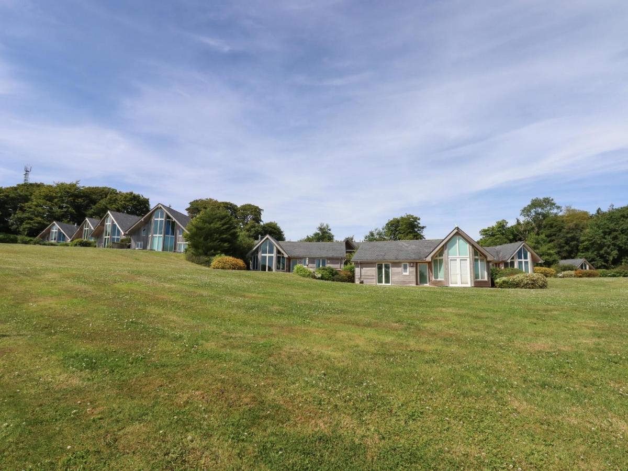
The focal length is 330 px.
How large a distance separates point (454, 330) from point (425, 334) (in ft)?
4.88

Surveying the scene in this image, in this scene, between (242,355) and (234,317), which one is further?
(234,317)

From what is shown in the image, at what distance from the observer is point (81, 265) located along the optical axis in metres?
26.2

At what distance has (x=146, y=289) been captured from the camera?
17.9 meters

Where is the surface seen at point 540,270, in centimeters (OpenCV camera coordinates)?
(3596, 561, 5234)

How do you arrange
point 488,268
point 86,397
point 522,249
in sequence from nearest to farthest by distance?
1. point 86,397
2. point 488,268
3. point 522,249

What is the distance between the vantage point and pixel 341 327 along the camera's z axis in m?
13.2

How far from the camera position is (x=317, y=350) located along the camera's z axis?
10297 millimetres

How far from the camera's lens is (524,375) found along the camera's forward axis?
898cm

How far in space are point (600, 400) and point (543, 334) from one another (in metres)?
5.51

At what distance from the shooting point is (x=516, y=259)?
48.9 metres

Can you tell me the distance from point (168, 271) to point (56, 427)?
2206 cm

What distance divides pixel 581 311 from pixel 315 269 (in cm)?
3788

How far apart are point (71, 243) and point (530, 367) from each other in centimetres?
6003

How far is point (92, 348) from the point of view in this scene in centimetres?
928

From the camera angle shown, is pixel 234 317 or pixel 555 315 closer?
pixel 234 317

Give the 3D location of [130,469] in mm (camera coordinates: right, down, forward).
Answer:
(-2898, 3681, 5191)

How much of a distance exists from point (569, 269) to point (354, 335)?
60598 millimetres

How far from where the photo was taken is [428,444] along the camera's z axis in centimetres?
612

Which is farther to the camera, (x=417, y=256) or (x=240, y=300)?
(x=417, y=256)

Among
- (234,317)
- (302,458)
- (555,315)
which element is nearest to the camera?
(302,458)

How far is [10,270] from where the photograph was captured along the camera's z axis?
1916 cm

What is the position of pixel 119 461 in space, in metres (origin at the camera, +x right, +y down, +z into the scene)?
(-3.16, 3.66, 5.34)
